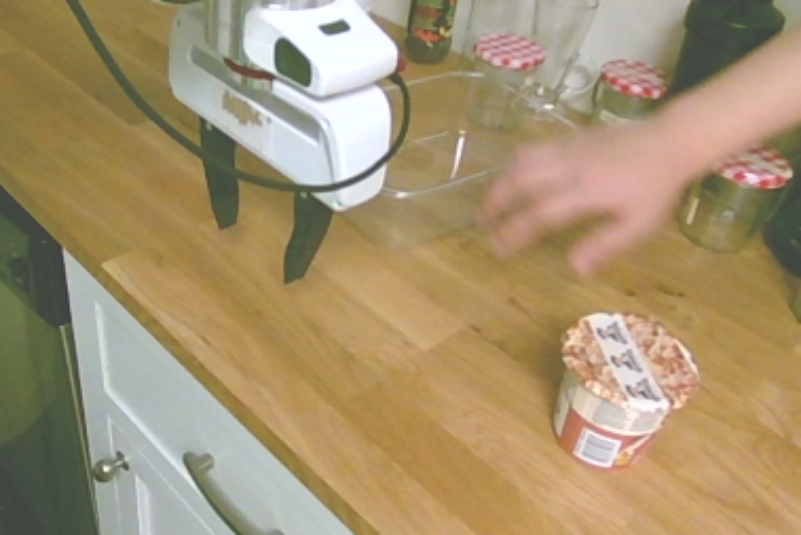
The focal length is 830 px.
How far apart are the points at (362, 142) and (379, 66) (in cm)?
4.7
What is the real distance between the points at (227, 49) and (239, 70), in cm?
2.1
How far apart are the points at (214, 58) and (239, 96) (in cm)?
3.6
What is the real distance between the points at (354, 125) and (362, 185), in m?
0.04
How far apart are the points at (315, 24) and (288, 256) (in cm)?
17.7
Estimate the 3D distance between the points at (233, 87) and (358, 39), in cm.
10.9
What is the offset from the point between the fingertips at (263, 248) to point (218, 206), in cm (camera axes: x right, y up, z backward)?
-3.5, 3.3, -0.4
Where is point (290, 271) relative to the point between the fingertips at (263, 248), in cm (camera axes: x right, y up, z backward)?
2.4, -1.8, 3.9
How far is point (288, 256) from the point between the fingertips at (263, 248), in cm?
5.0
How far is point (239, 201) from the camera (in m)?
0.67
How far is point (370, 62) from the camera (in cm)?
49.5
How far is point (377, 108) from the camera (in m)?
0.51
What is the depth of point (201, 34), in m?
0.57
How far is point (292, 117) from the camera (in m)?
0.54
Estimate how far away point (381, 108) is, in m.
0.51
